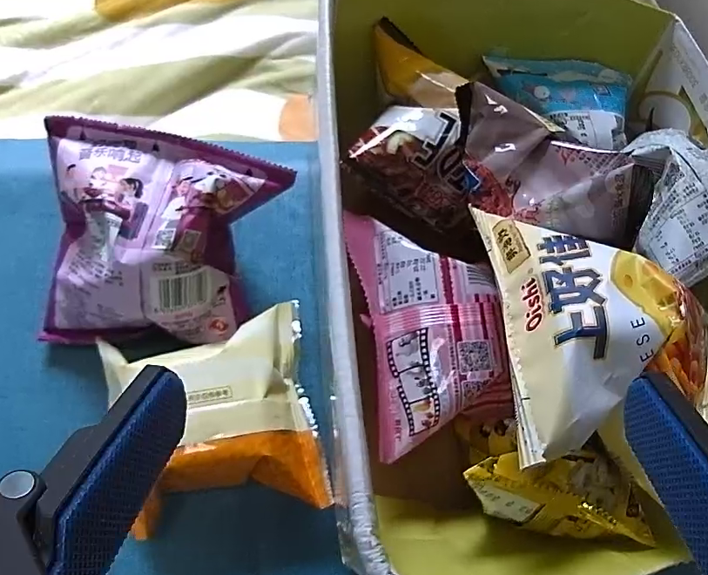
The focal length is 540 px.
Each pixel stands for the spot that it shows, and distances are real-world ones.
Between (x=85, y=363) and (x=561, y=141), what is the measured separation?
27.4cm

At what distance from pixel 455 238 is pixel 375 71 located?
10.5 cm

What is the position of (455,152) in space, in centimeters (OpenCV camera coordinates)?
(4.9, -6.6, 25.4)

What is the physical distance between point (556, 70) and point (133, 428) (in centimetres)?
31.7

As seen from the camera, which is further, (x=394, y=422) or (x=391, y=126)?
(x=391, y=126)

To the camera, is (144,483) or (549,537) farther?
(549,537)

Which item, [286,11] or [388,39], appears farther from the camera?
[286,11]

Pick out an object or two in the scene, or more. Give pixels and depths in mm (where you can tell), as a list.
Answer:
- yellow packet (539,483): 182 mm
- cream-and-orange packet (225,413): 226 mm
- yellow-green cardboard box (339,247)
- Oishi cheese snack bag (591,343): 159 mm
- pink packet (434,352): 223 mm
- purple snack bag (147,230): 233 mm

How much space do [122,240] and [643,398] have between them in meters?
0.216

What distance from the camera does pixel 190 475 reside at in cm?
22.5

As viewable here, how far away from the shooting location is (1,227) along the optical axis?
295mm

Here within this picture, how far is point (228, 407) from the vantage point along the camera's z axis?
22.8 cm

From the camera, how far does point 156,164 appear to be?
246 mm

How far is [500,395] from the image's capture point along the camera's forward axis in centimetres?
22.9

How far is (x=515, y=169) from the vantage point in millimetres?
235

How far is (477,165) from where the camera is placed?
24.4 centimetres

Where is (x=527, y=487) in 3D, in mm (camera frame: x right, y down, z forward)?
(62, 75, 183)

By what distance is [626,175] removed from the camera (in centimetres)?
21.4
